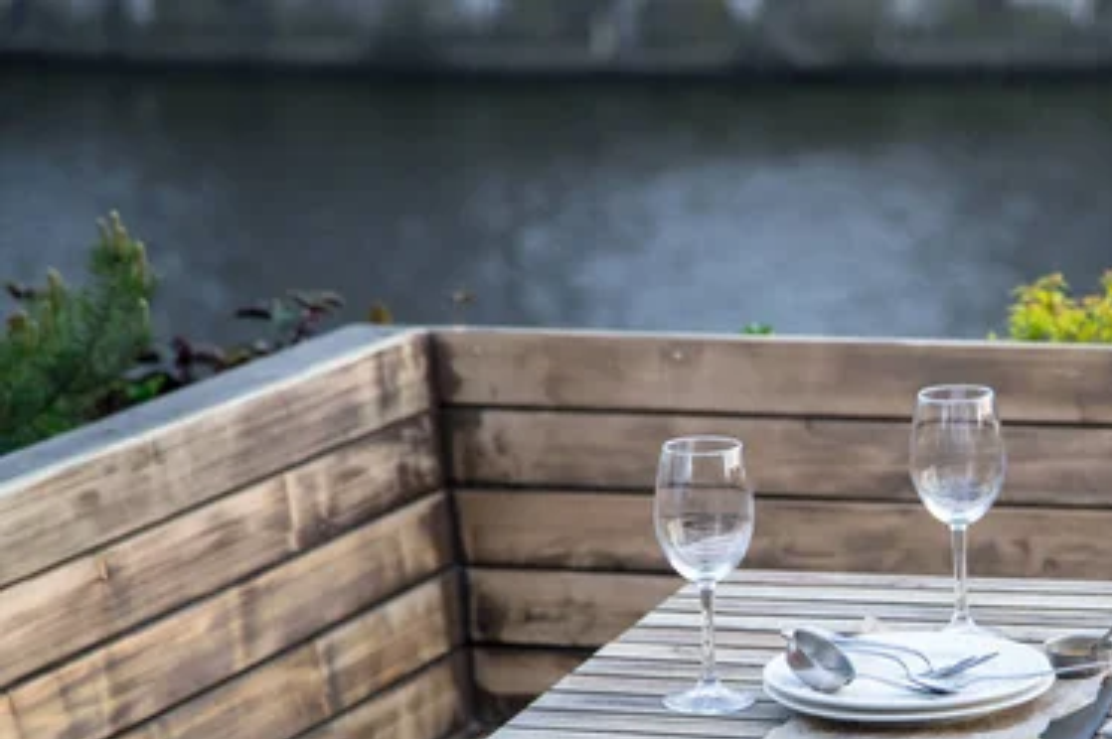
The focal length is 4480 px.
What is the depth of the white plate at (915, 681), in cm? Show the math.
Edges: (762, 672), (1055, 683)
True size across the line of sight ≈ 27.3 cm
Size in the image = √((1055 − 762)² + (683 − 672)²) = 293 px
Depth = focal length × true size ÷ size in the image = 4480 × 27.3 ÷ 293 = 417.4 cm
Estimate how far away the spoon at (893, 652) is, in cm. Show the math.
Edges: (789, 636), (996, 655)
True size across the line of sight ≈ 20.3 cm
Size in the image = √((996 − 789)² + (655 − 636)²) = 208 px
Depth = focal length × true size ÷ size in the image = 4480 × 20.3 ÷ 208 = 437.2 cm
